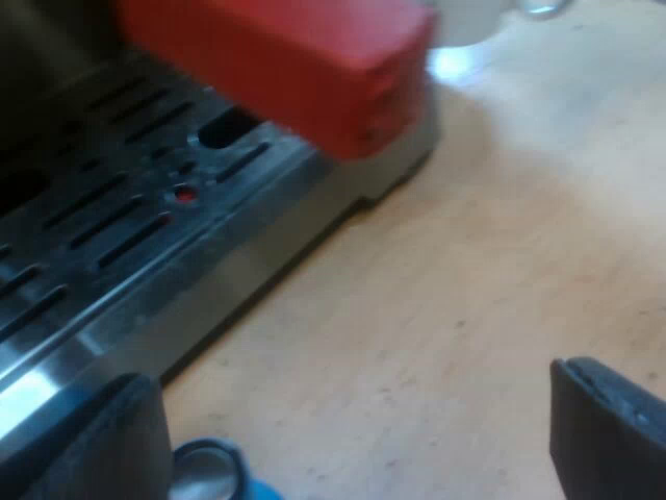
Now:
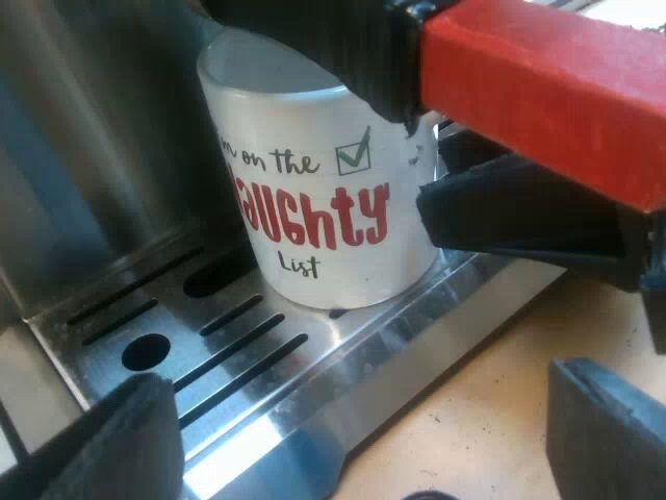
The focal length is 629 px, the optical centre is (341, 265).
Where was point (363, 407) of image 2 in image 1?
[138, 360]
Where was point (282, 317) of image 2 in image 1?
[39, 269]
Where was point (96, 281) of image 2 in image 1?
out of view
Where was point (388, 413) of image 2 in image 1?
[168, 362]
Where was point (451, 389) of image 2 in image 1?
[238, 331]
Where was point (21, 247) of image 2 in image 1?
out of view
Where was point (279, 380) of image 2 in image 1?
[35, 340]
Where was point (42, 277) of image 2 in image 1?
out of view
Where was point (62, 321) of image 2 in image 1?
out of view
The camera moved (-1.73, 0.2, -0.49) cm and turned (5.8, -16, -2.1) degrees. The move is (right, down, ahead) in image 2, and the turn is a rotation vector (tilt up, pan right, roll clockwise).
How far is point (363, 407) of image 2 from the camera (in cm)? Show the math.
Match in image 1: (138, 360)
Lens distortion: small
Without the rotation = (138, 360) rotated by (-5.8, 16, 2.1) degrees = (314, 416)
Disparity in x = 314 - 363 = -49 px
Pixels from centre = 314 - 341 = -27 px
Depth = (focal length * move right - pixels from centre * move ahead) / disparity = (629 * (-1.73) - (-27) * (-0.49)) / (-49) = (-1088.17 - 13.23) / (-49) = -1101.4 / (-49) = 22.5 cm
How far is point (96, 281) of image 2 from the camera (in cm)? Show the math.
Match in image 1: out of view, so can't triangulate
Estimated depth ~ 27.8 cm
